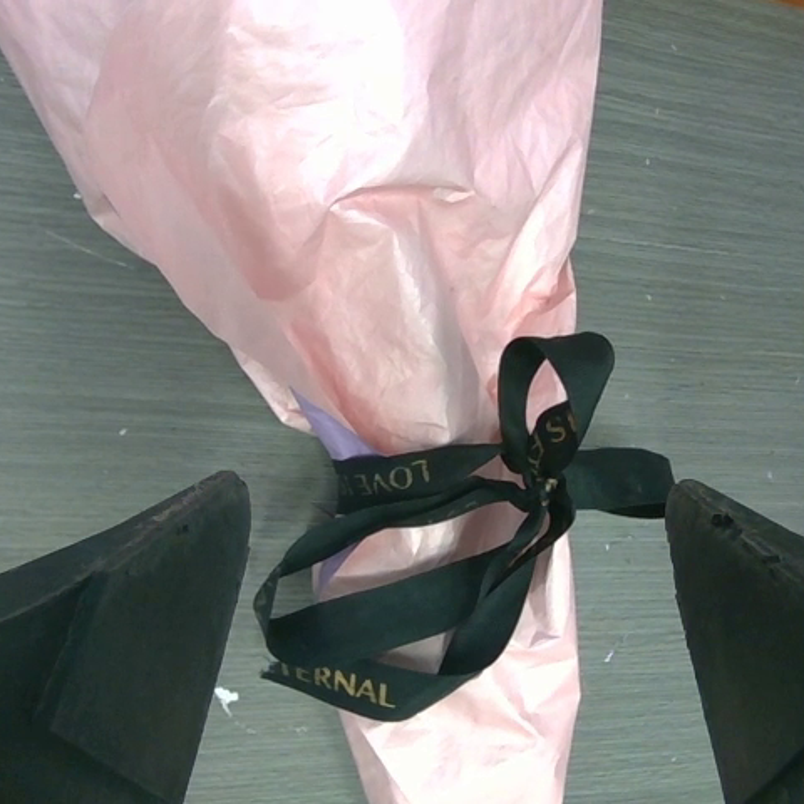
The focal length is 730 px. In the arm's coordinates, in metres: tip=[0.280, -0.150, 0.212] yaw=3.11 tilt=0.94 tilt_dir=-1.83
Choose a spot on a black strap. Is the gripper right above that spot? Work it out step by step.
Black strap: at (411, 489)
Where the gripper would land: (352, 461)
Offset right in the image ~ 0.021 m
Offset up in the image ~ -0.011 m
Image right, in the arm's axes = (cos(yaw), sin(yaw)) = (cos(3.11), sin(3.11)) = (-1.000, 0.032)
Image up, in the arm's axes = (-sin(yaw), cos(yaw)) = (-0.032, -1.000)
Move = offset right * image right + offset up * image up = 0.021 * (-1.000, 0.032) + (-0.011) * (-0.032, -1.000) = (-0.021, 0.012) m
Goal = tip + move = (0.280, -0.150) + (-0.021, 0.012) = (0.259, -0.138) m
Length of the move = sqrt((-0.021)**2 + 0.012**2) = 0.024 m
Lined up (within 0.02 m)? 0.024 >= 0.02, so no
